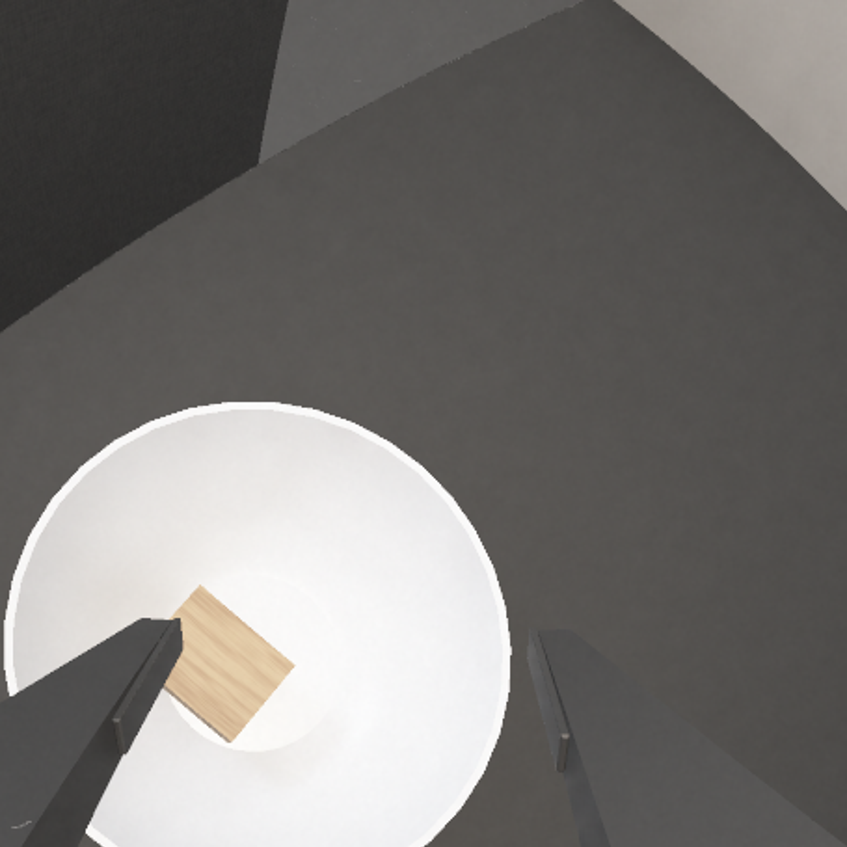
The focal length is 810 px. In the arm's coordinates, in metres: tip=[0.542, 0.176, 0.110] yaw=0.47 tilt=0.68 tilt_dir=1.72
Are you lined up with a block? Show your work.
Block: pixel (222, 667)
Spot straight below the gripper: (267, 706)
Error right in the image: about -0.019 m
Error up in the image: about 0.010 m
Image right, in the arm's axes = (cos(yaw), sin(yaw)) = (cos(0.47), sin(0.47)) = (0.892, 0.453)
Image up, in the arm's axes = (-sin(yaw), cos(yaw)) = (-0.453, 0.892)
Move = error right * image right + error up * image up = -0.019 * (0.892, 0.453) + 0.010 * (-0.453, 0.892) = (-0.021, 0.000) m
Goal = tip + move = (0.542, 0.176) + (-0.021, 0.000) = (0.521, 0.176) m
Distance to move = sqrt((-0.021)^2 + 0.000^2) = 0.021 m
Lined up (within 0.02 m)? 0.021 >= 0.02, so no
